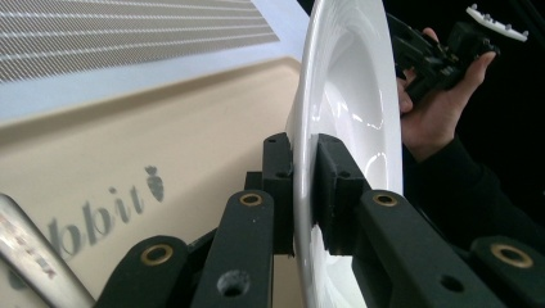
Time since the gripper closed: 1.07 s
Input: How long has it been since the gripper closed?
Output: It has been 1.07 seconds since the gripper closed.
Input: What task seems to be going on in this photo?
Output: A black gripper is holding a white dish by its rim above a tray.
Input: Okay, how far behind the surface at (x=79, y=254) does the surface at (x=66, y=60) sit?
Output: 40 mm
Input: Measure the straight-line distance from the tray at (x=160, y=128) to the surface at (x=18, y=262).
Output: 90 mm
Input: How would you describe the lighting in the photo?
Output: Bright on the left, very dark at upper right
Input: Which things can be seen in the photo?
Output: White dish, black gripper jaws, cream tray, metal object, patterned cloth or mat, a person's hand holding a black device
